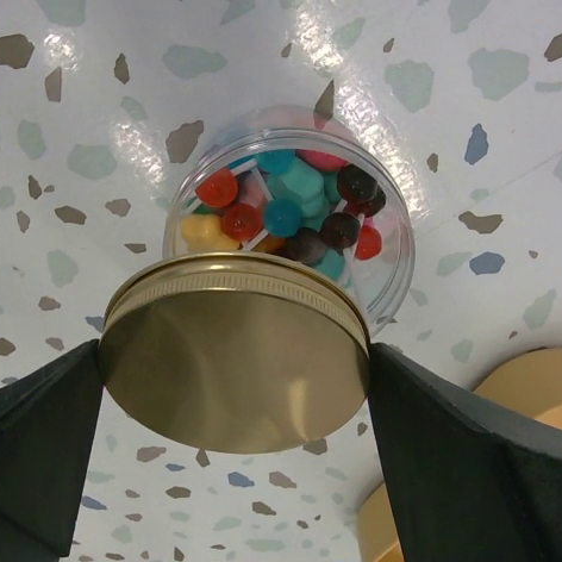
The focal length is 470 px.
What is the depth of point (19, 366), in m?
0.256
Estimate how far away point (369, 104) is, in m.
0.184
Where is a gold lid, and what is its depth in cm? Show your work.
Location: (233, 351)
Opposite edges: (100, 348), (367, 356)
Size in the image = sqrt((367 - 100)^2 + (356 - 348)^2) = 267 px
Actual size: about 7.6 cm
Depth = focal length * actual size / size in the image = 470 * 7.6 / 267 = 13.4 cm
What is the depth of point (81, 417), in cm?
12.2
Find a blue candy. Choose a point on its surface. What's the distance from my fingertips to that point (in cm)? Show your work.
Where the fingertips would meet: at (234, 349), depth: about 14.9 cm
Blue candy: at (281, 213), depth: about 16.9 cm
Ahead = object depth - fingertip depth = 16.9 - 14.9 = 2.0 cm
Right of the fingertips: about 1.7 cm
Down from the fingertips: about -4.6 cm
Straight-line distance = sqrt(ahead^2 + right^2 + down^2) = sqrt(2.0^2 + 1.7^2 + (-4.6)^2) = 5.3 cm
